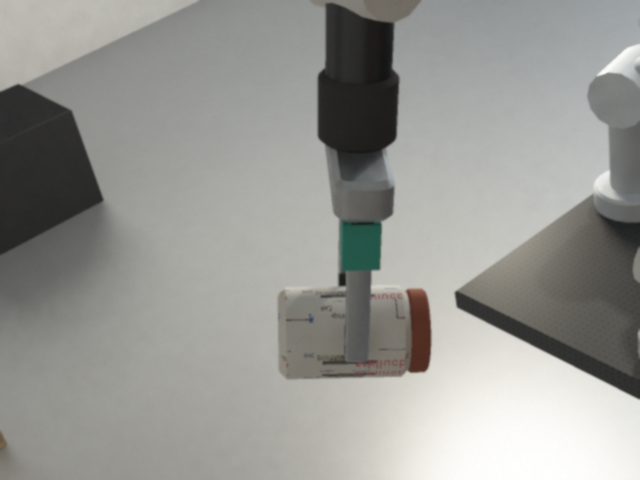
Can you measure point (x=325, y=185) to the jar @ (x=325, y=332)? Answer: 7.7 feet
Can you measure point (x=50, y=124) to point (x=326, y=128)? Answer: 8.3 feet
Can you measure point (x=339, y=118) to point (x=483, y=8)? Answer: 11.6 feet
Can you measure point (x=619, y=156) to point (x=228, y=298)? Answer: 4.9 feet
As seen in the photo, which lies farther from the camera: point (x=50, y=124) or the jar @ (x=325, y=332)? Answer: Point (x=50, y=124)
